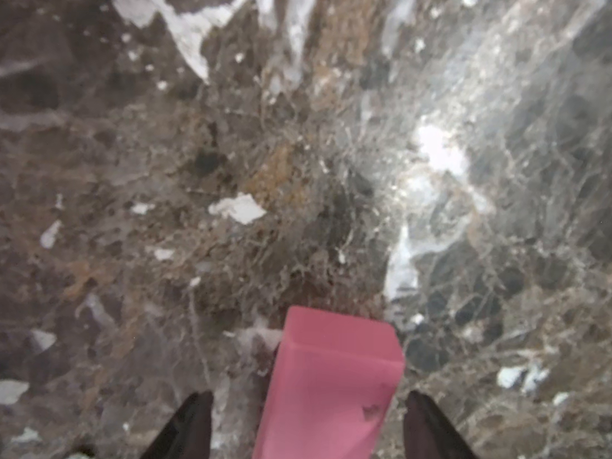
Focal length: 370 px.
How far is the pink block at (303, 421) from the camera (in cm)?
9.6
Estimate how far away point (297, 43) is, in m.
0.078
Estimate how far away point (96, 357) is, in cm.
10.1
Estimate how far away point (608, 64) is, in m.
0.083
